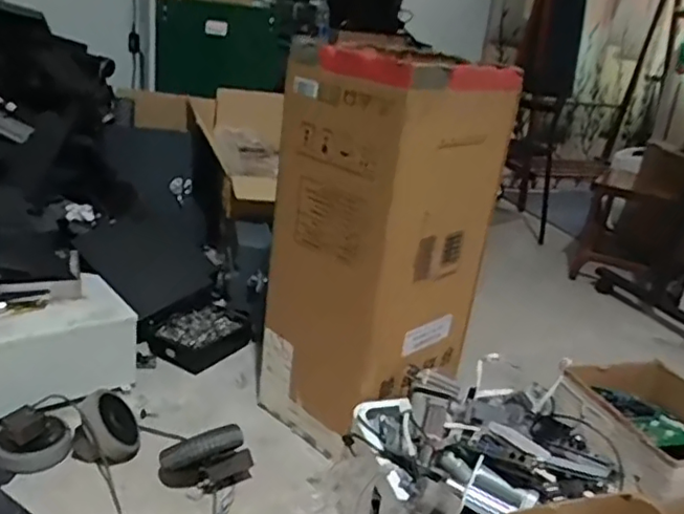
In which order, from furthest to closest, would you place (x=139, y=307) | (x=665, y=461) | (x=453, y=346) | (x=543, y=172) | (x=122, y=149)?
(x=543, y=172), (x=122, y=149), (x=139, y=307), (x=453, y=346), (x=665, y=461)

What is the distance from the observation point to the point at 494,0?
2.521m

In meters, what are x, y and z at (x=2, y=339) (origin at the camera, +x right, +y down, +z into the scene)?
(-0.694, 0.168, 1.311)

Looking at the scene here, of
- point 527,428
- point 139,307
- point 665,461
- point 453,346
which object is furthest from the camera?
point 139,307

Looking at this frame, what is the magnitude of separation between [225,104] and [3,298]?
111.1cm

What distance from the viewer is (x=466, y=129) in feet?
3.823

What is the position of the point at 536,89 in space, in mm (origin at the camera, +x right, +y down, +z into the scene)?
(742, -636, 2445)

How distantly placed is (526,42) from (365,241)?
66.29 inches

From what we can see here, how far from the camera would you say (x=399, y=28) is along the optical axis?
236.0 cm

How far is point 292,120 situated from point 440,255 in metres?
0.391

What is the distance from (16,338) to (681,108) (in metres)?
2.315

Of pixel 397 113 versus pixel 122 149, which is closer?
pixel 397 113

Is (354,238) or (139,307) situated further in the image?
(139,307)

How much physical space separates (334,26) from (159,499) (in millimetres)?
1735

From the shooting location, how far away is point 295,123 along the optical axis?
120.7 cm

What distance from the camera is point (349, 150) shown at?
115.3 centimetres

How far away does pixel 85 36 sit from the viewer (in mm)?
2495

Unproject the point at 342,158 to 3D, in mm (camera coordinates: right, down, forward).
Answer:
(0, -179, 1170)

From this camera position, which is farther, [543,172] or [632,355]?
[543,172]

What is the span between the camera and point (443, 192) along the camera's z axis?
48.79 inches

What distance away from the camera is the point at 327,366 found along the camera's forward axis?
1.361 m

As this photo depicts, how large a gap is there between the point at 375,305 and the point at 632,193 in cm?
139.6

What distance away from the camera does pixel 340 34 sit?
7.682 ft
